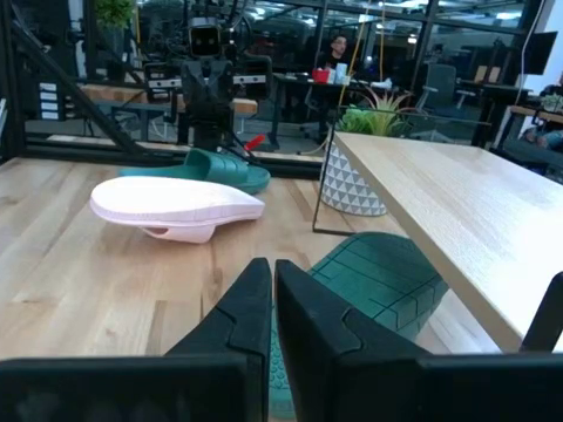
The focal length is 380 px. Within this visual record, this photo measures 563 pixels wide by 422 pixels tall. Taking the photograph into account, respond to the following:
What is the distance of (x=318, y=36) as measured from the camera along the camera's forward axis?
177.42 inches

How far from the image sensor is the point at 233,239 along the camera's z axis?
506 mm

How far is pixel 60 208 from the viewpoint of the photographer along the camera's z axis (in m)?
0.512

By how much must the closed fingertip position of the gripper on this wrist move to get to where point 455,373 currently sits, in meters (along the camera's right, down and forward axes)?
(0.017, -0.003, -0.072)

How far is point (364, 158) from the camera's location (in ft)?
1.287

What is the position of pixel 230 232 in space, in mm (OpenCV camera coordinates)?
(-71, 30, 522)

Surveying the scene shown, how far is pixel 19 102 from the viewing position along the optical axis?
650 millimetres

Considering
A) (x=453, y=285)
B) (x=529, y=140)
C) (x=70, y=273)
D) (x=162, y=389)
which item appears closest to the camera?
(x=162, y=389)

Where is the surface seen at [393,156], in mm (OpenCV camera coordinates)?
(116, -58, 415)

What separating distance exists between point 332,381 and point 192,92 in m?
0.532

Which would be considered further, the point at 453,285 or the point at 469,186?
the point at 469,186

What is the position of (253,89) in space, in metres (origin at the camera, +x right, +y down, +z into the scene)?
(-0.043, -0.183, 0.574)

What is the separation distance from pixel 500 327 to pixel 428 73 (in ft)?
17.176

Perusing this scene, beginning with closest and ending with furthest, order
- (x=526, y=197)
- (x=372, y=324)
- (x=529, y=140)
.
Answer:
(x=372, y=324), (x=526, y=197), (x=529, y=140)

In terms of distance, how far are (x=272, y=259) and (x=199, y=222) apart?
0.100 metres

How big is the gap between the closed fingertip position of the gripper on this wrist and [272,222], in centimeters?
46.6

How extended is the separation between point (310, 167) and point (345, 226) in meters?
0.251

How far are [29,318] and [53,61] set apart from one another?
21.09 inches

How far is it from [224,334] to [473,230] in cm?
22.9

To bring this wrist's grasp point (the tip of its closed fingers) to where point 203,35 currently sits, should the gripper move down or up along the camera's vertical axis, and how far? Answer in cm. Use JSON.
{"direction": "up", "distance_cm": 27.1}

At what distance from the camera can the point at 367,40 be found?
462.0 cm

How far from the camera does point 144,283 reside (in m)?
0.387

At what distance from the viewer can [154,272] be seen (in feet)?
1.339

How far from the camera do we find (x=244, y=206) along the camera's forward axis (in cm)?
52.2

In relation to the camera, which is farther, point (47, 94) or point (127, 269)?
point (47, 94)

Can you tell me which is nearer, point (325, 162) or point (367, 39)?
point (325, 162)

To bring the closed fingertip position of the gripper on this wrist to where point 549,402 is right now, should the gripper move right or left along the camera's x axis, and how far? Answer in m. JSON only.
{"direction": "right", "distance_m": 0.026}
